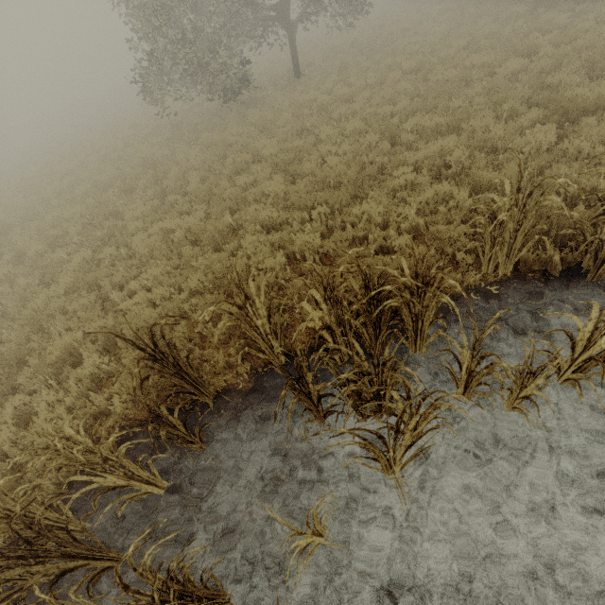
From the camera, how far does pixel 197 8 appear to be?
50.6ft

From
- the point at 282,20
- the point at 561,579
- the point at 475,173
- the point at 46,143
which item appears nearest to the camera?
the point at 561,579

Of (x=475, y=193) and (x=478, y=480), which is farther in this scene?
(x=475, y=193)

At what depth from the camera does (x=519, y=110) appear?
24.1 ft

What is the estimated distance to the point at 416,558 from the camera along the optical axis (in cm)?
294

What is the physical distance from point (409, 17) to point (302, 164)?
22.2 m

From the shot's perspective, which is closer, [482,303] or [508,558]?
[508,558]

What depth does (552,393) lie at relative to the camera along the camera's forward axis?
3.55 metres

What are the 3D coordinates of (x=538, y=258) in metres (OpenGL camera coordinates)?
(3.48, 0.65, -4.47)

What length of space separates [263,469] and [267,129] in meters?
12.5

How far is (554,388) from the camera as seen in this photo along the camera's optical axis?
11.7 feet

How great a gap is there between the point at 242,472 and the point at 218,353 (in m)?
2.02

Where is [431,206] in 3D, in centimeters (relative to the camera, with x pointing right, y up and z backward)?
(253, 188, -594)

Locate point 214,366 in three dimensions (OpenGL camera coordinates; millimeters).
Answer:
(-1486, -1073, -5086)

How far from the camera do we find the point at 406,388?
2.57 metres

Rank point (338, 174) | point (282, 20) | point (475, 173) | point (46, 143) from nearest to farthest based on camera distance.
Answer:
point (475, 173)
point (338, 174)
point (282, 20)
point (46, 143)

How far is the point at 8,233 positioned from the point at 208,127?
1009 cm

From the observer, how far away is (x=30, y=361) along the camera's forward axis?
556 cm

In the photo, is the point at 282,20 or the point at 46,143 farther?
the point at 46,143

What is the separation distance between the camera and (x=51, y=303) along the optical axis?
7016 millimetres

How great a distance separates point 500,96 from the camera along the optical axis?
786cm

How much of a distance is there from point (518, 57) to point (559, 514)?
13.1 meters

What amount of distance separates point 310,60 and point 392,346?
24.0m
